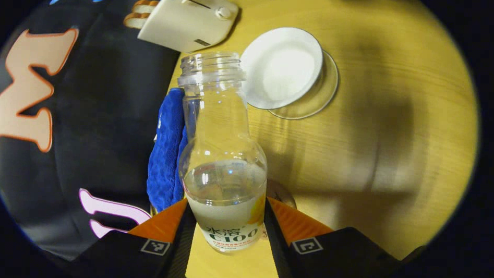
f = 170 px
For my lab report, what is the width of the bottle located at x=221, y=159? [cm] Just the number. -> 5.0
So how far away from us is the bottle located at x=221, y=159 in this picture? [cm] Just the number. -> 9.0
